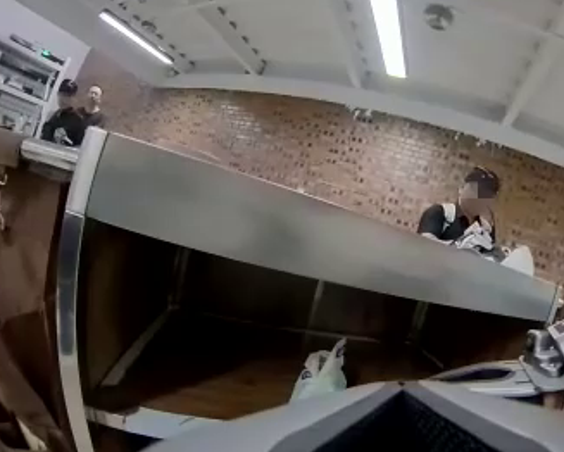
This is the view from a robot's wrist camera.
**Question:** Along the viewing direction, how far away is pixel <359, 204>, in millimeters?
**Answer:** 2496 millimeters

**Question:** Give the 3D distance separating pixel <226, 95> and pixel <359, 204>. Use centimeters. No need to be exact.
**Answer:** 225 centimeters

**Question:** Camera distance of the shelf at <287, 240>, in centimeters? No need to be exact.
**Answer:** 26 centimeters

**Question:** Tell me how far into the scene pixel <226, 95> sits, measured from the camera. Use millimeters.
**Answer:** 3377 millimeters

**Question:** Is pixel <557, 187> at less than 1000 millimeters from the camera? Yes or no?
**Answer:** no

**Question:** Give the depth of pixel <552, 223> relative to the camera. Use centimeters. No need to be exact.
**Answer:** 160 centimeters

